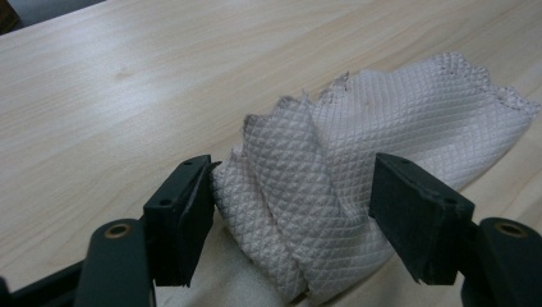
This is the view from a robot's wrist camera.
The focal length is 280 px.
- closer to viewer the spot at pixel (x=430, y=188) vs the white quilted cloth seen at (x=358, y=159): The spot at pixel (x=430, y=188)
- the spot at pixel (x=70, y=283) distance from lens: 6.2 centimetres
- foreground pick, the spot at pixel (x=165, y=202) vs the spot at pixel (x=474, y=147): The spot at pixel (x=165, y=202)
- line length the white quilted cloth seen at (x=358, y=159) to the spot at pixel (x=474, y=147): 5.9 centimetres
